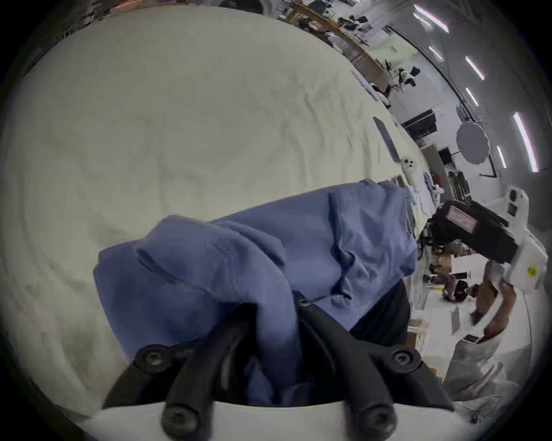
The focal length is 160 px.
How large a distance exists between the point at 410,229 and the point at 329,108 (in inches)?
14.34

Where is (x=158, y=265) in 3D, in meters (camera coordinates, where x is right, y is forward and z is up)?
(-0.080, 0.091, -0.030)

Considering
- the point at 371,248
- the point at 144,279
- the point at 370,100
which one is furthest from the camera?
the point at 370,100

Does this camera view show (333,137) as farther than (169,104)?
Yes

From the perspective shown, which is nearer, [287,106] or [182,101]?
[182,101]

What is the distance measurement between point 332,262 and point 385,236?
10.5 centimetres

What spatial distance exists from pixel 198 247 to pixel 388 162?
0.466 metres

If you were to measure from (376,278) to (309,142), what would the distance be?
7.70 inches

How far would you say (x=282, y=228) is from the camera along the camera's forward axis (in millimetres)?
140

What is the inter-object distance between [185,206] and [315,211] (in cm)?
12.0

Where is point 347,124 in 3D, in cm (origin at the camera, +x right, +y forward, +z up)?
(14.5, 27.7, 19.6)

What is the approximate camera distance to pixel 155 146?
0.341ft

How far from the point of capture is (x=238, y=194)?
0.137 metres

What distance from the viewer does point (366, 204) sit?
0.199 meters

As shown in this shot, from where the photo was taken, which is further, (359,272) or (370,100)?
(370,100)

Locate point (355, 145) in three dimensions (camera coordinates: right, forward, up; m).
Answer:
(0.150, 0.268, 0.143)

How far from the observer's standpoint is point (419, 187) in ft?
1.425

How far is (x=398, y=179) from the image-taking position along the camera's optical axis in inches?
13.82

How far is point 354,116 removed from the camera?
0.313 metres

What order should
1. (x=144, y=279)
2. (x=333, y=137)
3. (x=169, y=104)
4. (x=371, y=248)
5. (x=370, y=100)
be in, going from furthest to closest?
(x=370, y=100), (x=333, y=137), (x=371, y=248), (x=169, y=104), (x=144, y=279)

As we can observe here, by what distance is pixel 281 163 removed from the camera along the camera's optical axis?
0.550 feet

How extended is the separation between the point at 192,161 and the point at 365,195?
0.694ft

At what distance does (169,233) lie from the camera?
9.9 centimetres
